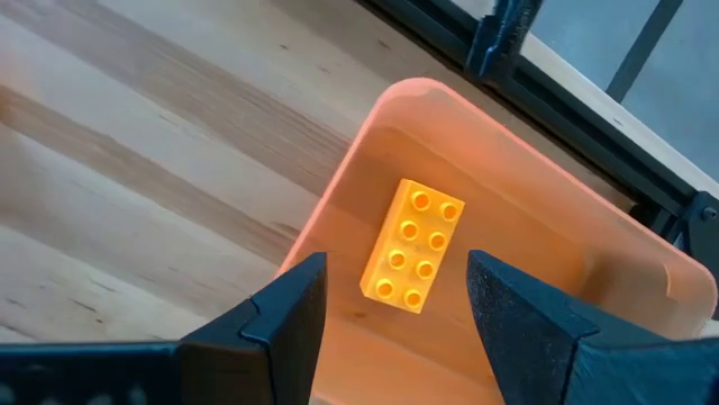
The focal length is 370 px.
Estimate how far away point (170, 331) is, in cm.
19.4
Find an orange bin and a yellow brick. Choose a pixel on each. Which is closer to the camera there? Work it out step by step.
Orange bin: pixel (400, 358), depth ≈ 21.9 cm
Yellow brick: pixel (425, 212), depth ≈ 18.5 cm
Comparison: 18.5 < 21.9
Answer: yellow brick
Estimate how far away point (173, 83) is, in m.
0.179
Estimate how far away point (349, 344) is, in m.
0.211
